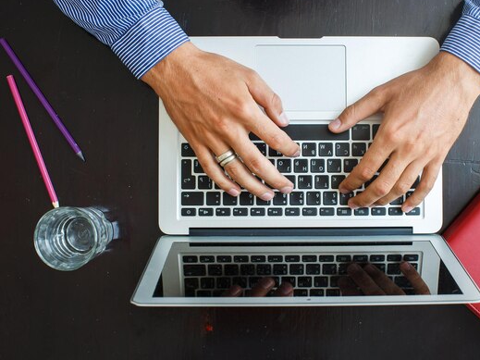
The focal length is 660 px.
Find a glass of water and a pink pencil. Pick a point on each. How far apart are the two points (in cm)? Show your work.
Glass of water: at (71, 236), depth ≈ 74.6 cm
Pink pencil: at (32, 141), depth ≈ 75.3 cm
Offset across the image ≈ 11.8 cm
Depth offset = 75.3 - 74.6 = 0.7 cm
Straight-line distance = sqrt(offset across the image^2 + depth offset^2) = sqrt(11.8^2 + 0.7^2) = 11.8 cm
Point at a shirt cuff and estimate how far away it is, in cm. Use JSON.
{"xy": [149, 41], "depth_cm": 71.1}
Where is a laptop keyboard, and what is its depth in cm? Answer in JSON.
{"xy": [303, 176], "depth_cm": 73.1}
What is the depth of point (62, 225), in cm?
73.7
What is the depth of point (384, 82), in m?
0.739
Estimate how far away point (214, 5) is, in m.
0.761
